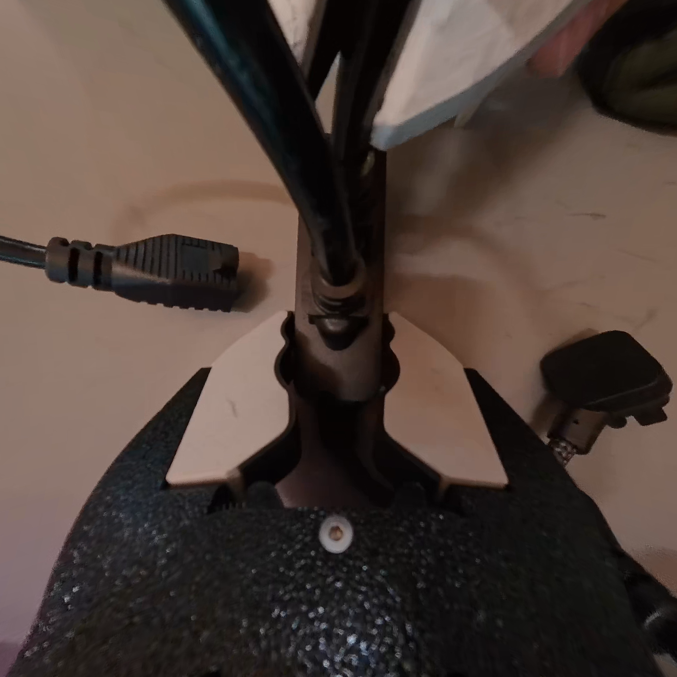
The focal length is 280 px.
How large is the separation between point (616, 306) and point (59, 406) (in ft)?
0.948

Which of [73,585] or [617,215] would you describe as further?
[617,215]

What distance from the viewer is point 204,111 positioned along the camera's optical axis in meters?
0.152

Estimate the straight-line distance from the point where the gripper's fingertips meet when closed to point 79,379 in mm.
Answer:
135

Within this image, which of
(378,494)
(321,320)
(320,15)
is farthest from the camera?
(378,494)

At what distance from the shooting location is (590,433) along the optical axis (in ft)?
0.370

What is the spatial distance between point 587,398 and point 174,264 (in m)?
0.174

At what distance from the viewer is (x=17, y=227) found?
0.488 ft

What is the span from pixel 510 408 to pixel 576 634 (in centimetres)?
4.6

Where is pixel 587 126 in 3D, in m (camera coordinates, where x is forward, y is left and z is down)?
(0.150, -0.132, -0.112)

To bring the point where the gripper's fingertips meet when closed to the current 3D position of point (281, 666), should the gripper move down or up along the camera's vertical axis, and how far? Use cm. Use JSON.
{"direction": "down", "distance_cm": 5.3}

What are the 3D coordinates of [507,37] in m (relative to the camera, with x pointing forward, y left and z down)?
(0.042, -0.025, -0.045)

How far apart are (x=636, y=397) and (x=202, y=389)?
15.4cm

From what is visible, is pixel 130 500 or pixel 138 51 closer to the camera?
pixel 130 500

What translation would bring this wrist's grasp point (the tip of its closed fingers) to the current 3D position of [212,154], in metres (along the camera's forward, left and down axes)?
(0.008, 0.066, -0.087)

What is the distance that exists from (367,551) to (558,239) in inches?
6.79

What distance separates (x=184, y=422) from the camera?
7.3cm

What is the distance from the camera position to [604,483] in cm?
14.1

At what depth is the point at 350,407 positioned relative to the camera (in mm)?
143

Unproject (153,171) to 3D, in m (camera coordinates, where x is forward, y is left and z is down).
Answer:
(0.151, 0.098, -0.089)

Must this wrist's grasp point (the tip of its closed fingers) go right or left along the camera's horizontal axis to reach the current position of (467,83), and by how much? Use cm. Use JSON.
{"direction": "right", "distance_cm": 2.1}

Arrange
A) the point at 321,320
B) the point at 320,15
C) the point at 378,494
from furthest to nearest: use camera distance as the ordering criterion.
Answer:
the point at 378,494 > the point at 321,320 > the point at 320,15

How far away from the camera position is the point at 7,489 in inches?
5.56

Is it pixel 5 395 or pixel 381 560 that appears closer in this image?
pixel 381 560

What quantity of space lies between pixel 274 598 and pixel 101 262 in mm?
123

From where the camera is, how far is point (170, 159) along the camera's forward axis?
15.1 centimetres

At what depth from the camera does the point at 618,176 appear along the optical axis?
0.149 m
